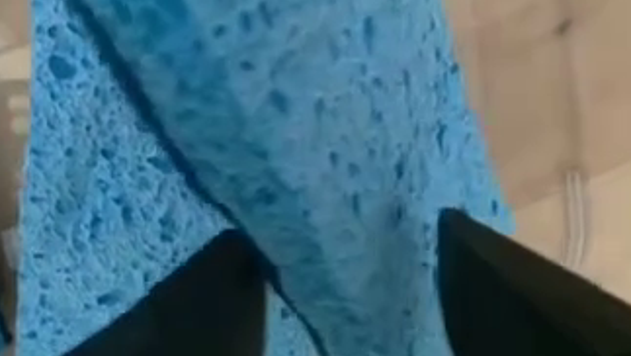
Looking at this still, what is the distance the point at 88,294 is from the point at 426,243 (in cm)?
6.5

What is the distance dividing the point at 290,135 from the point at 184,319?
3.0 cm

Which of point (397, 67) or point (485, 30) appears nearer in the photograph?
point (397, 67)

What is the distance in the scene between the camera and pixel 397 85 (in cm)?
11.3

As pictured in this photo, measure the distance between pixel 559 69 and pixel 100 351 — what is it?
4.84 inches

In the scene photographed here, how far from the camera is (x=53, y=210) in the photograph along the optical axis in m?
0.118

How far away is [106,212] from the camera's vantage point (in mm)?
119

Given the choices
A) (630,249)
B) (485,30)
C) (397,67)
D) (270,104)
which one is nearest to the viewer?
(270,104)

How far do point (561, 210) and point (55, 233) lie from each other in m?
0.117

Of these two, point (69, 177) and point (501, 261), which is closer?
point (501, 261)

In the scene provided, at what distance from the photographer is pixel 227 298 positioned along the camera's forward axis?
0.077 m

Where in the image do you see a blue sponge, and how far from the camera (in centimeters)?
(301,77), 9.0 centimeters

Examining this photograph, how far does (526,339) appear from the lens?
0.247ft

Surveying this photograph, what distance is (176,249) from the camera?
0.122 meters

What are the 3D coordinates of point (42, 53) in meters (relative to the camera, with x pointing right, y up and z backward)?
(-0.050, 0.022, -0.111)

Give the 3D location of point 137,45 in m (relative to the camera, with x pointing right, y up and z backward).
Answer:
(-0.021, 0.016, -0.074)

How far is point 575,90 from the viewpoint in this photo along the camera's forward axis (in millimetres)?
151

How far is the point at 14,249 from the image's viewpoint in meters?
0.135
